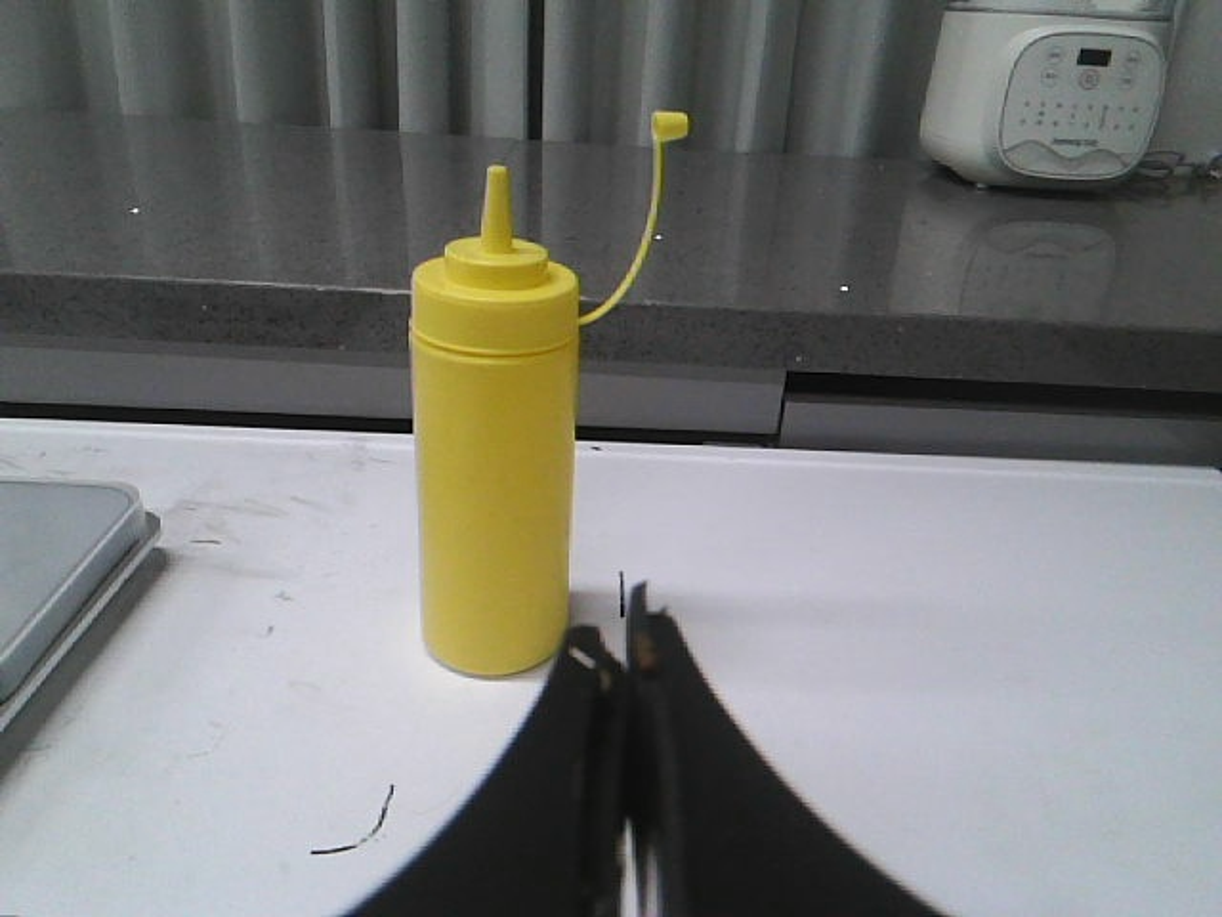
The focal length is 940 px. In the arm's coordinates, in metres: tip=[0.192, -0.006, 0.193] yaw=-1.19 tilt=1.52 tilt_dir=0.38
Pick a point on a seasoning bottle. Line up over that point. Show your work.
Seasoning bottle: at (495, 469)
Going straight down, the gripper lands: below the image
Gap right in the image ≈ -0.046 m
Gap up in the image ≈ 0.221 m
Image right, in the arm's axes = (cos(yaw), sin(yaw)) = (cos(-1.19), sin(-1.19)) = (0.372, -0.928)
Image up, in the arm's axes = (-sin(yaw), cos(yaw)) = (0.928, 0.372)
Move = gap right * image right + gap up * image up = -0.046 * (0.372, -0.928) + 0.221 * (0.928, 0.372) = (0.188, 0.125) m
Target = tip + move = (0.192, -0.006) + (0.188, 0.125) = (0.380, 0.119) m
Distance to move = sqrt(0.188^2 + 0.125^2) = 0.226 m
Lined up to begin with (within 0.02 m)? 0.226 >= 0.02, so no
